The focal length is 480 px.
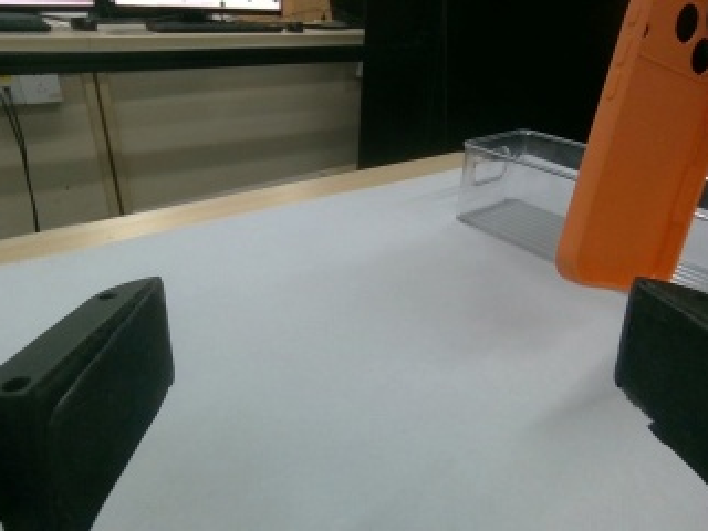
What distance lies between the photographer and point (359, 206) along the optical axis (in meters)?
0.471

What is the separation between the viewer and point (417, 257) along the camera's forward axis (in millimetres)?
388

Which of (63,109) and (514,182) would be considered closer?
(514,182)

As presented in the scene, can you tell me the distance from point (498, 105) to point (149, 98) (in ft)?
3.291

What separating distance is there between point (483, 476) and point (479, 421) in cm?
3.2

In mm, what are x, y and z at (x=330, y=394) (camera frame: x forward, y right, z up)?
(252, -12, -68)

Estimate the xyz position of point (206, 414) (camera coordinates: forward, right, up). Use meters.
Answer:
(0.236, -0.073, -0.074)

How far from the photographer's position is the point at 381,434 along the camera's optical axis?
0.758ft

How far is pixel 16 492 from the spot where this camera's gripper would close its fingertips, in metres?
0.077

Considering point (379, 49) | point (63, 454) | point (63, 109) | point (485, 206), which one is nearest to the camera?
point (63, 454)

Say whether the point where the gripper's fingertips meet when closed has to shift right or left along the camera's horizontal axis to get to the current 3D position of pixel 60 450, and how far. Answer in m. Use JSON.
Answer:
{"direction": "left", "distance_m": 0.044}

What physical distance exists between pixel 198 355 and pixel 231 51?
3.248 feet

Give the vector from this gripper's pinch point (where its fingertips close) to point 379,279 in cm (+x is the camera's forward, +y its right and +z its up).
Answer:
(24.2, 1.1, -0.3)

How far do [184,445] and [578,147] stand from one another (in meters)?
0.400

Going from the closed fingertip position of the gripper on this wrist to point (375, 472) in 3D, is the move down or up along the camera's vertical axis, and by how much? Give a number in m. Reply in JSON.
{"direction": "down", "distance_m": 0.084}

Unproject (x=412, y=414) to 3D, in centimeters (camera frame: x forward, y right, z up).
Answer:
(24.3, 2.9, -7.6)

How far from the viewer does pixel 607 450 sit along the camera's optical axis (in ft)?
0.755

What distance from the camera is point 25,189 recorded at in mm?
1253

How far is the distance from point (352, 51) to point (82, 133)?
0.776 metres

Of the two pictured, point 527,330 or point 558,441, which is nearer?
point 558,441

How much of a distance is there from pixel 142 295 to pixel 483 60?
1.465 m

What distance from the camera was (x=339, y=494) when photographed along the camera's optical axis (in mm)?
202

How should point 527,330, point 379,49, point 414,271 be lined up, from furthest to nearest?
point 379,49 → point 414,271 → point 527,330

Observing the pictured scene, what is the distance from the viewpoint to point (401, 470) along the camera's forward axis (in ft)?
0.704

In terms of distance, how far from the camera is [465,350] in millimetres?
289

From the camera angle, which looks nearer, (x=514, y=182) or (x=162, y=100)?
(x=514, y=182)

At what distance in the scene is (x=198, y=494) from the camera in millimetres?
198
